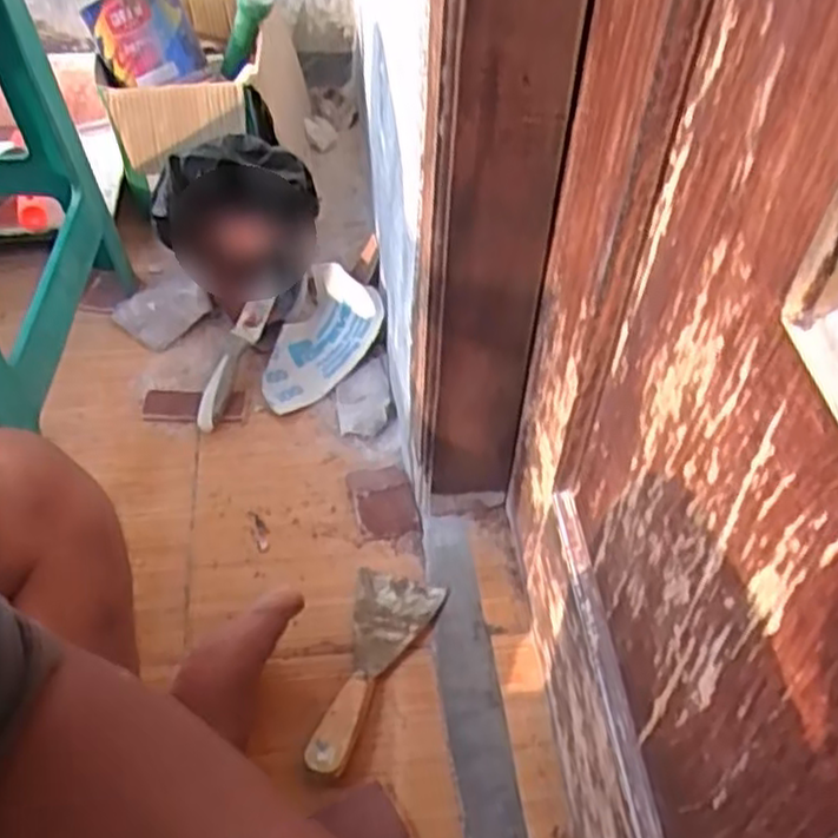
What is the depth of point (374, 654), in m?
0.610
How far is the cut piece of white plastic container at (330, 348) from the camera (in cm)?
82.9
